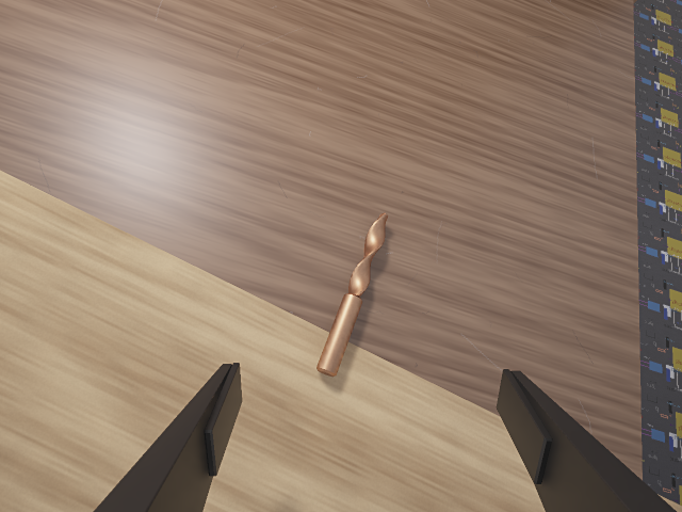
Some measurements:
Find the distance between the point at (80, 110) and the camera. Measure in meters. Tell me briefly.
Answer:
The point at (80, 110) sits about 0.197 m away.
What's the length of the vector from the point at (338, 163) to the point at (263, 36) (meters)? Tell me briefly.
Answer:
About 0.087 m.
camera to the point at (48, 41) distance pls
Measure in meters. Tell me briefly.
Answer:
Estimated at 0.206 m.
